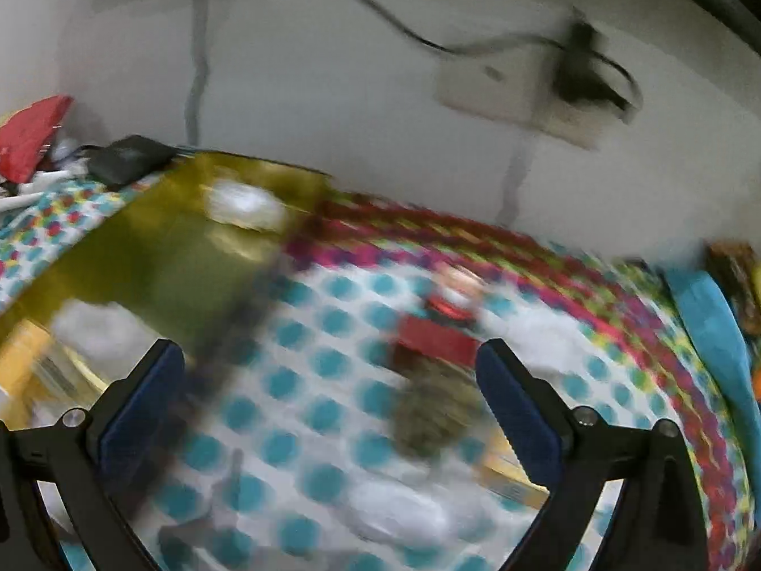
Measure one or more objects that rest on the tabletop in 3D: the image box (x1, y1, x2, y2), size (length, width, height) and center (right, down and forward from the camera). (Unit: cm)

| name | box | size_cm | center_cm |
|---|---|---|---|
| brown fuzzy object | [392, 358, 481, 460] | [4.2, 4.0, 5.1] | [2.7, 7.5, 18.3] |
| red and white figurine | [427, 264, 485, 328] | [3.7, 3.3, 4.6] | [5.2, 1.7, 24.8] |

